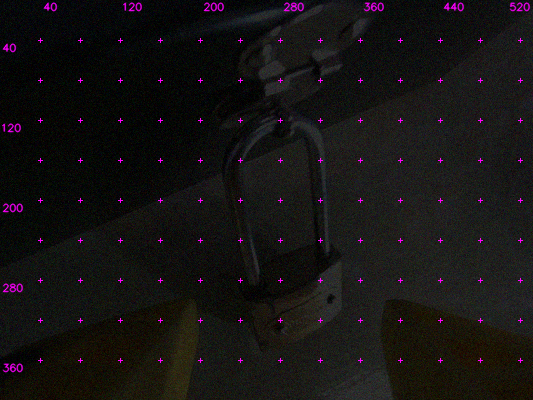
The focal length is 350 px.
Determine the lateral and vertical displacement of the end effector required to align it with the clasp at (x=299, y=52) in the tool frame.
Right by 1 mm and up by 64 mm
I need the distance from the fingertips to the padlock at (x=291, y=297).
2 mm
